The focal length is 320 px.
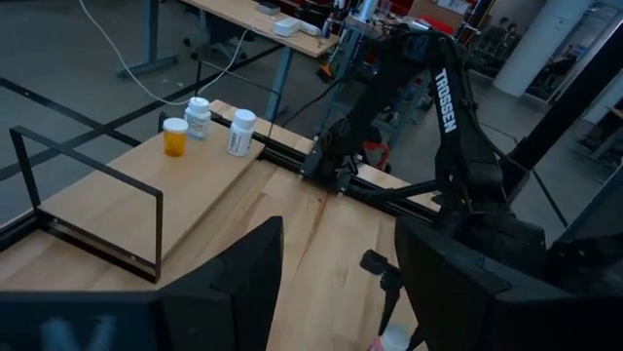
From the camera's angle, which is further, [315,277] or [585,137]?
[585,137]

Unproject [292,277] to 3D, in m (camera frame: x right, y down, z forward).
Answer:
(-0.037, 0.175, 0.556)

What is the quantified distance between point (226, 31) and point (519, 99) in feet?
16.347

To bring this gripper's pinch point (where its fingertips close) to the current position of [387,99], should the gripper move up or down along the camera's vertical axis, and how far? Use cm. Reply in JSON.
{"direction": "up", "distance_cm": 16.9}

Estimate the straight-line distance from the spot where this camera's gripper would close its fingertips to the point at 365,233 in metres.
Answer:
0.617

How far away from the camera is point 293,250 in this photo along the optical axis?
60.4 cm

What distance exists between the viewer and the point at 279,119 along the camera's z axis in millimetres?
2778

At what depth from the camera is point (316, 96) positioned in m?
3.458

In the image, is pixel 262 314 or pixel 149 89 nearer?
pixel 262 314

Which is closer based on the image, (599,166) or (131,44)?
(131,44)

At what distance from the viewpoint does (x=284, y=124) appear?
2618 millimetres

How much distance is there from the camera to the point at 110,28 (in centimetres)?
323.0

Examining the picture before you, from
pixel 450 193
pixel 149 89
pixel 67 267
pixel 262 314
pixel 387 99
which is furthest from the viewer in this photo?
pixel 149 89

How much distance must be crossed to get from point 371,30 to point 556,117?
1.833m

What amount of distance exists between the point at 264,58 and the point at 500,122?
11.062 feet

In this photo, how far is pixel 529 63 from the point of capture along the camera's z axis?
491.0 centimetres

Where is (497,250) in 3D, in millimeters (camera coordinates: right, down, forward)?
(207, 80, 351)

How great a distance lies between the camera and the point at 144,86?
2.563 m

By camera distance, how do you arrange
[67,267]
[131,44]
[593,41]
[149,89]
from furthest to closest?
1. [593,41]
2. [131,44]
3. [149,89]
4. [67,267]

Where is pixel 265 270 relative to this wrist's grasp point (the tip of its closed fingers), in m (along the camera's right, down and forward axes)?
(-0.022, 0.005, -0.029)

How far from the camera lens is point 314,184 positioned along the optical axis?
0.790 metres

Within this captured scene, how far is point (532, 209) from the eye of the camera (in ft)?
9.947

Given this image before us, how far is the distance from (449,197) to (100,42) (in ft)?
11.692

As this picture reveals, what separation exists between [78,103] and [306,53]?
158.6 cm

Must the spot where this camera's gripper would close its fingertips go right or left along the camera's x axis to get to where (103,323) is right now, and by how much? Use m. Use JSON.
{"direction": "left", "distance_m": 0.033}

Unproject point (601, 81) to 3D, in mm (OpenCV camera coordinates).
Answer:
(477, -160, 517)

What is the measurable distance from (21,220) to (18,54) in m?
2.788
